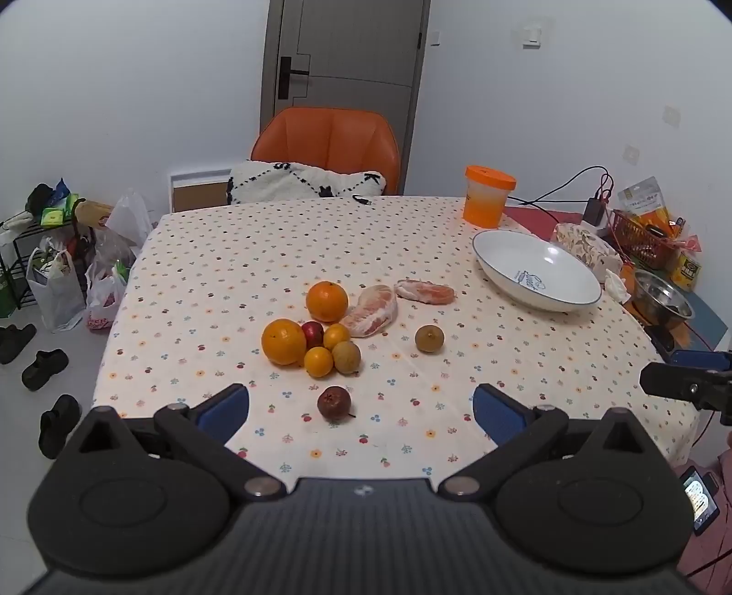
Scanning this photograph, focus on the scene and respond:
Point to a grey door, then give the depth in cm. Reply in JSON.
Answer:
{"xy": [347, 59], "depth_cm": 144.4}

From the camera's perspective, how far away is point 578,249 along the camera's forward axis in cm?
52.2

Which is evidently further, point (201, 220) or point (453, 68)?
point (453, 68)

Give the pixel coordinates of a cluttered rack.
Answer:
(18,256)

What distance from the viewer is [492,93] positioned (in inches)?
46.51

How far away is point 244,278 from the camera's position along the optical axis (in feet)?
1.287

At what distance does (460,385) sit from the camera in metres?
0.290

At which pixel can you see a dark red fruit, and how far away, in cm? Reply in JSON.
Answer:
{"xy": [335, 402], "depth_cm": 24.0}

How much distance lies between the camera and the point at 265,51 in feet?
4.183

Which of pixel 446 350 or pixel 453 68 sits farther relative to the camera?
pixel 453 68

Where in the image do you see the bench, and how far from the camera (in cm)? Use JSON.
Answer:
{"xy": [219, 256], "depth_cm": 43.0}

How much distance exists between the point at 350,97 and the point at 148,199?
3.952 ft

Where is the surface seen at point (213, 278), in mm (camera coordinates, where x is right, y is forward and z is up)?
(-181, 384, 34)

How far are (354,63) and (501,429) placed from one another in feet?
6.241

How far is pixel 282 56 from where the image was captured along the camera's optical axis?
132.5 cm

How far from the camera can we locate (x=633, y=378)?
0.310 m

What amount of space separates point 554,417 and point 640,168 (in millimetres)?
1074

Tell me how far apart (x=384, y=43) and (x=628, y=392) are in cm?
192.1

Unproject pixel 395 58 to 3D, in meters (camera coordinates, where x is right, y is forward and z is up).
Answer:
(0.176, 1.520, 1.371)

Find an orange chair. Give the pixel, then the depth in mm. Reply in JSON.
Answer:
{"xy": [326, 142], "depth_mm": 1021}

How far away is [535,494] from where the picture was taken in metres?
0.052
